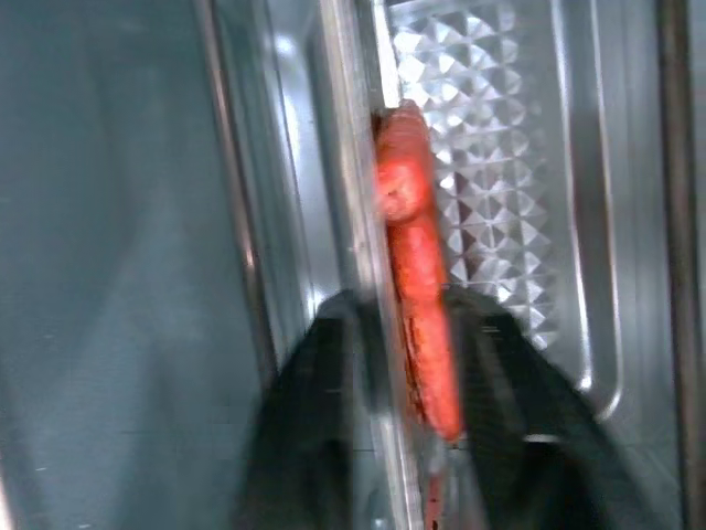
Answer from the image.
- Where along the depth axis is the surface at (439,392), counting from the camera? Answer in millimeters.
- The depth is 101 millimetres.
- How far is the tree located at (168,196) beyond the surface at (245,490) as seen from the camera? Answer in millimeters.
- There isn't a tree in this view.
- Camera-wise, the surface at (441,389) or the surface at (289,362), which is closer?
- It looks like the surface at (289,362) is nearer.
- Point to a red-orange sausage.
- (418,298)
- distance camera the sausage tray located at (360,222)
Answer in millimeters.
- 90 millimetres or so.
